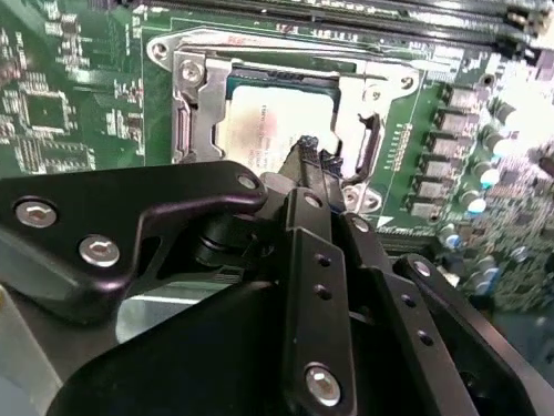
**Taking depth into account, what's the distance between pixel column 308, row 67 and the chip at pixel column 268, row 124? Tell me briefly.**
About 2.6 cm, straight-line.

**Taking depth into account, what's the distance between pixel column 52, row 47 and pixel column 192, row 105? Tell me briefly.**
About 5.4 cm, straight-line.

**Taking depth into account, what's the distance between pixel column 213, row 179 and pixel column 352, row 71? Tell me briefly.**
About 8.5 cm, straight-line.

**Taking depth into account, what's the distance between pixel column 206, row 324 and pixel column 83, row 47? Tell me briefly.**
About 13.0 cm, straight-line.

